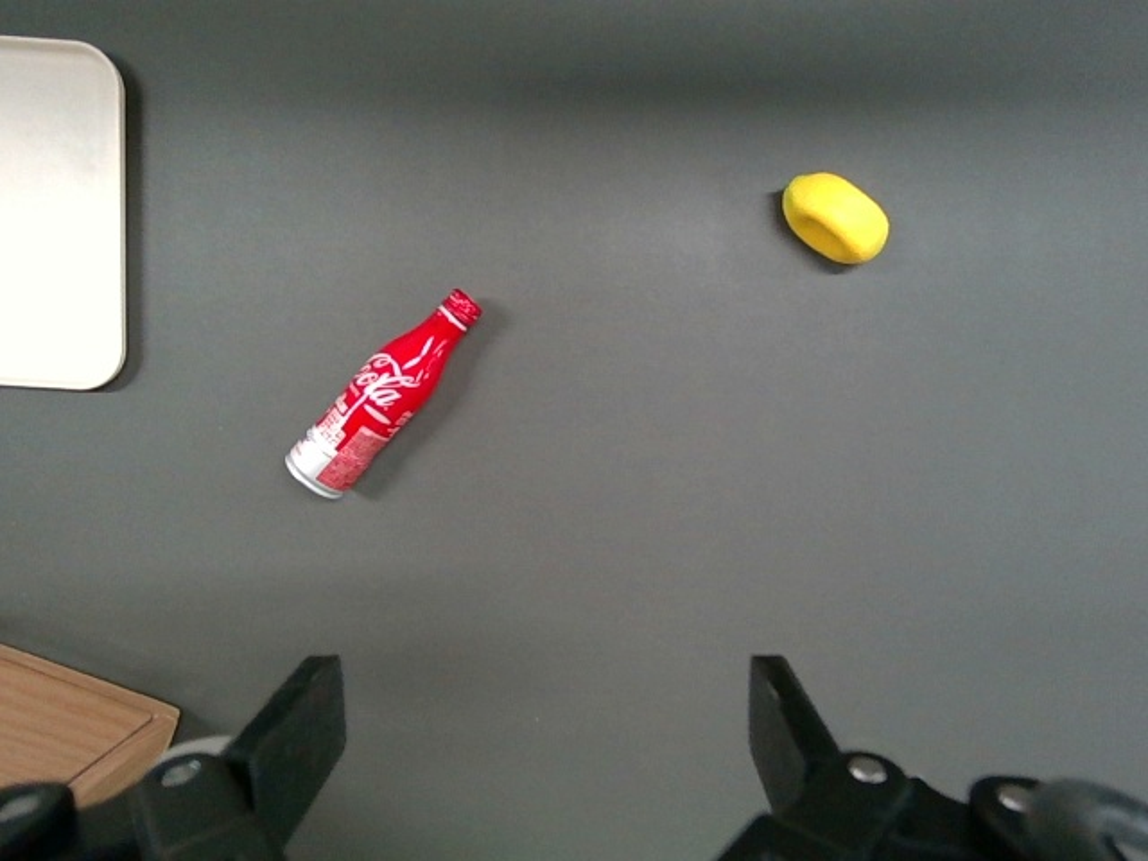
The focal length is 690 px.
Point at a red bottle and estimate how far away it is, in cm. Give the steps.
Pixel: (397, 381)
Endpoints: (305, 485), (469, 298)
Span in the image = √((469 − 305)² + (485 − 298)²) = 249 px
Physical span ≈ 18.7 cm
Distance = focal length × physical span / span in the image = 690 × 18.7 / 249 = 51.8 cm
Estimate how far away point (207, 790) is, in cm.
9.2
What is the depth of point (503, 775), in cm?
59.0
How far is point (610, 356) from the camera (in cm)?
56.0
